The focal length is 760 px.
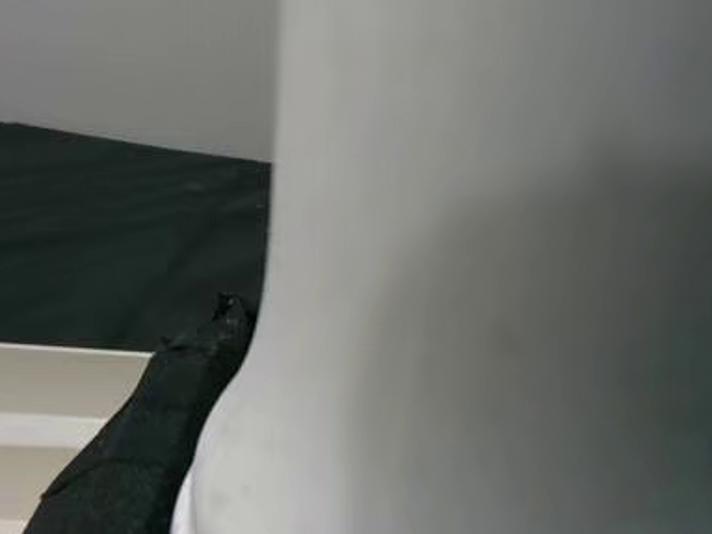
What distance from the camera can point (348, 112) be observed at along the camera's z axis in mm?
66

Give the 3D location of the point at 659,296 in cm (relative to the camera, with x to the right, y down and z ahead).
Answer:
(2.4, 0.2, 5.9)

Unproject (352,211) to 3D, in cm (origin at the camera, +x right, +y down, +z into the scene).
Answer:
(0.0, -0.5, 6.7)

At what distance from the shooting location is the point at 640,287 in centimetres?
5.9

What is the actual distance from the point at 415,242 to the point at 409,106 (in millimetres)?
11

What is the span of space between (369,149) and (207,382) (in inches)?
1.23

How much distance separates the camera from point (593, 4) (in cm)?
5.4

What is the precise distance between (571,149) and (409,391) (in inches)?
0.93

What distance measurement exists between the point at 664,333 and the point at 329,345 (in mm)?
29

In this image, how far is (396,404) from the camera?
6.3 centimetres

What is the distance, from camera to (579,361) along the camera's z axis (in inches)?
2.35

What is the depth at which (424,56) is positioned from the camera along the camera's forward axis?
0.06 metres

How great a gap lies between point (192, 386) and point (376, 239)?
1.07 inches

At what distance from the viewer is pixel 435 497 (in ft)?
0.20

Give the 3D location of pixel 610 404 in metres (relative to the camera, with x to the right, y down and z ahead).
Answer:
(0.021, 0.011, 0.060)

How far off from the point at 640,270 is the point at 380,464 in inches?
1.04

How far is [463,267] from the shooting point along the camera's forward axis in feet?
0.20

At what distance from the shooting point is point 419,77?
0.198 ft
